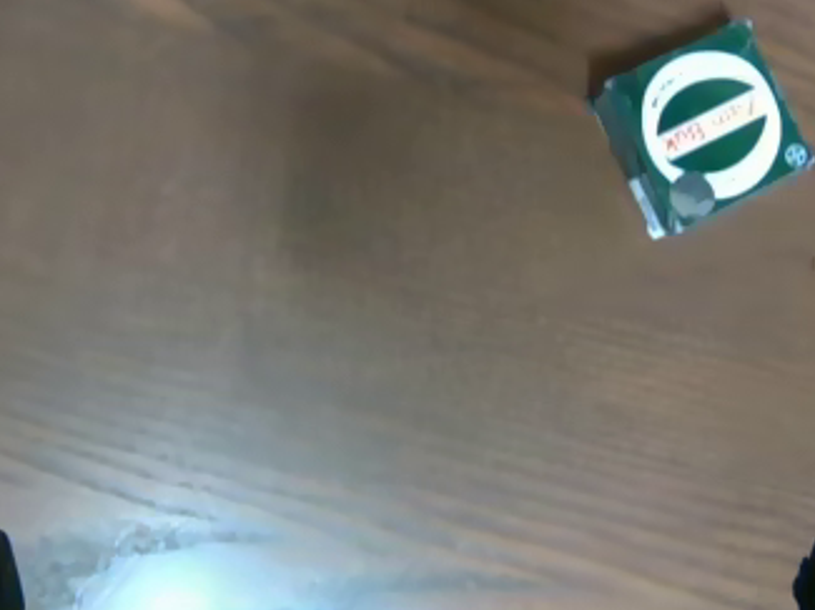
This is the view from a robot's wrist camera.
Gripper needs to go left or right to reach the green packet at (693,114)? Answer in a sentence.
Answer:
Pretty sure it's right.
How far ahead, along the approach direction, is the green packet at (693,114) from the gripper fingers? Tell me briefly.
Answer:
23.3 centimetres or so.
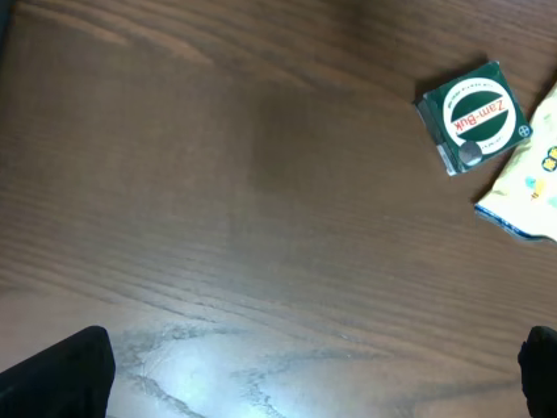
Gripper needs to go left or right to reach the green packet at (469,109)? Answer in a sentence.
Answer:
Pretty sure it's right.
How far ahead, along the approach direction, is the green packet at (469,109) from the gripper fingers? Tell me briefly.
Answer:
23.3 centimetres or so.
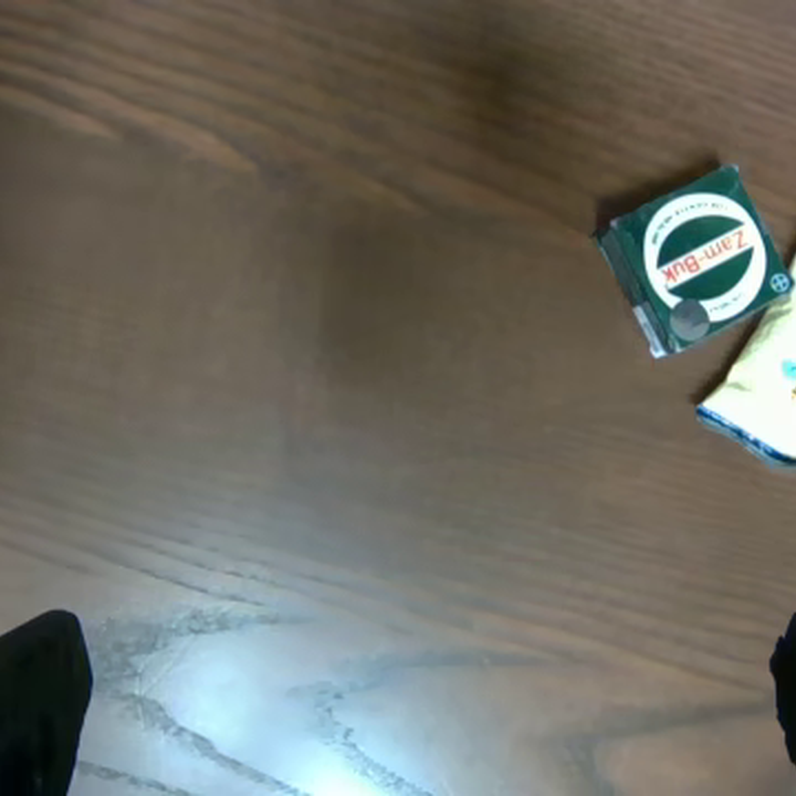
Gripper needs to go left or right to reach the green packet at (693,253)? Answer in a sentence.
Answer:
Pretty sure it's right.
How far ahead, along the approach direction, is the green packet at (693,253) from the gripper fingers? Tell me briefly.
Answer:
23.2 centimetres or so.
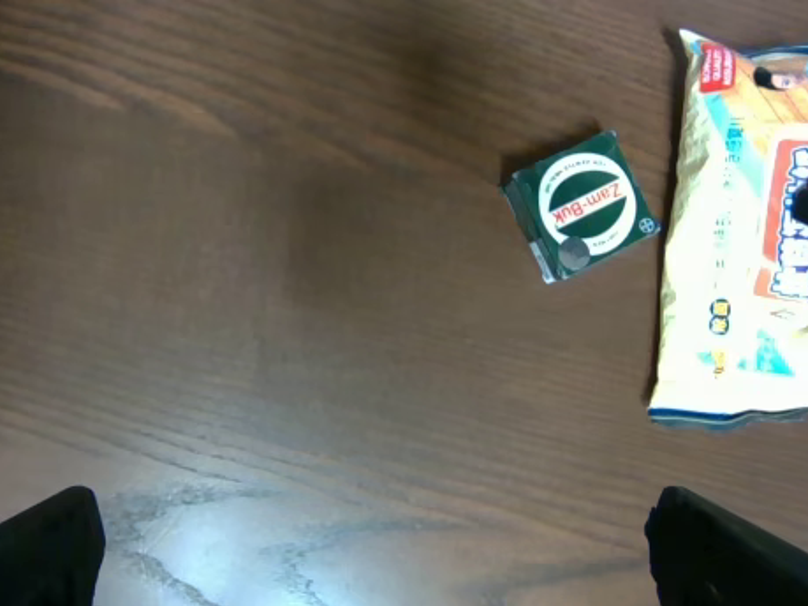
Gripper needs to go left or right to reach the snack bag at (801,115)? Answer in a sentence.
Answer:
Pretty sure it's right.
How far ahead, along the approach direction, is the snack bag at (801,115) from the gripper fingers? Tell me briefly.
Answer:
23.6 centimetres or so.
